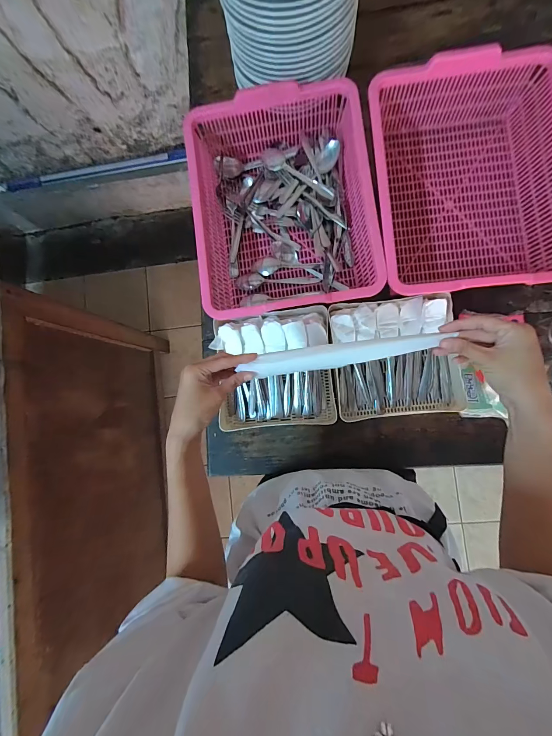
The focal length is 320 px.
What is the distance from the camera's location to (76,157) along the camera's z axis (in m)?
1.307

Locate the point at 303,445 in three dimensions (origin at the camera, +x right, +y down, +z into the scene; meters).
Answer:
(0.054, 0.149, 0.609)

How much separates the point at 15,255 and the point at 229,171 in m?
1.511

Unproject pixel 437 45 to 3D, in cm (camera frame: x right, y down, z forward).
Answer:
(33.2, -66.4, 64.9)

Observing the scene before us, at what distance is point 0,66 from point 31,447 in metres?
1.155

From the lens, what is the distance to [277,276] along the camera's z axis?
2.120 ft

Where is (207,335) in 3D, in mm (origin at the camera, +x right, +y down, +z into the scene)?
(-143, -67, 653)

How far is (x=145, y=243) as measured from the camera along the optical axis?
1.573 meters

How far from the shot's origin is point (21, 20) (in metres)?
0.838

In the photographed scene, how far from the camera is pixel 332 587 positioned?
9.07 inches

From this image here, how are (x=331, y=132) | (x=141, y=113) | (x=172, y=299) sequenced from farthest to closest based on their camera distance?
(x=172, y=299)
(x=141, y=113)
(x=331, y=132)

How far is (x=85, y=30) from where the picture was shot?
0.871 m

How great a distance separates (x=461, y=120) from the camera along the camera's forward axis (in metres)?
0.589

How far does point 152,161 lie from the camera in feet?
4.380

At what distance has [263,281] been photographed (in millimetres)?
640

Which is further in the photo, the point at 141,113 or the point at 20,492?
the point at 141,113

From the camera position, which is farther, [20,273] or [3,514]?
[20,273]

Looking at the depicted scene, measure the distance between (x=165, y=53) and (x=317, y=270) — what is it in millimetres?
896

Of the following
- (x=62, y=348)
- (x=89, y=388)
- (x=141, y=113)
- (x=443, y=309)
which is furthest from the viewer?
(x=141, y=113)

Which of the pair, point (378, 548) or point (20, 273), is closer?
point (378, 548)

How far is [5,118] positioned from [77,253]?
543 millimetres

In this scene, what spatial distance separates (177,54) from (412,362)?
1.139 metres

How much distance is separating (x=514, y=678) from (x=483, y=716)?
0.028 meters
